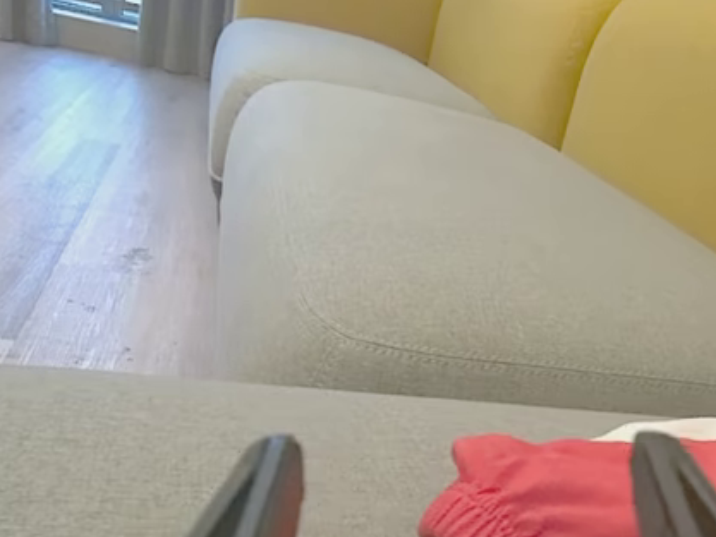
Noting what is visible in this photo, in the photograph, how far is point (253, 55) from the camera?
1.879 m

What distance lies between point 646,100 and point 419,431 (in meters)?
1.128

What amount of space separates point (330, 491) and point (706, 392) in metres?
0.415

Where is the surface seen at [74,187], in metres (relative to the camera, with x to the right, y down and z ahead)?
(-0.582, -0.160, 1.867)

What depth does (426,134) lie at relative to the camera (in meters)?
1.194

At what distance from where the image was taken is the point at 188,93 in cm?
316.9

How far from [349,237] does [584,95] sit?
3.354 feet

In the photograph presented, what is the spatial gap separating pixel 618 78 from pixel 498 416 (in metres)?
1.200

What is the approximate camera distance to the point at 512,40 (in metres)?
1.984

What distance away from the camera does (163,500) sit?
0.283 m

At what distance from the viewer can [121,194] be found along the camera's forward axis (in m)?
1.892

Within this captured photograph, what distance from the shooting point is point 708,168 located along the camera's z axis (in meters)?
1.133

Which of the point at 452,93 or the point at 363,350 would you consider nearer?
the point at 363,350

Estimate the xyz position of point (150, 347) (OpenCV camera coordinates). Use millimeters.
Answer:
(-292, 115, 1233)

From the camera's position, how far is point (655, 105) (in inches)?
52.19

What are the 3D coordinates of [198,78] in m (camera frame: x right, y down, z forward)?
(-0.604, -0.724, 3.488)

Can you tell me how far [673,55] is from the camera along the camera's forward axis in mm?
1295

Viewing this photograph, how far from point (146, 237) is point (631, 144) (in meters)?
0.903

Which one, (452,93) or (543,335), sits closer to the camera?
(543,335)

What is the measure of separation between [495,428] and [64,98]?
253.3 centimetres
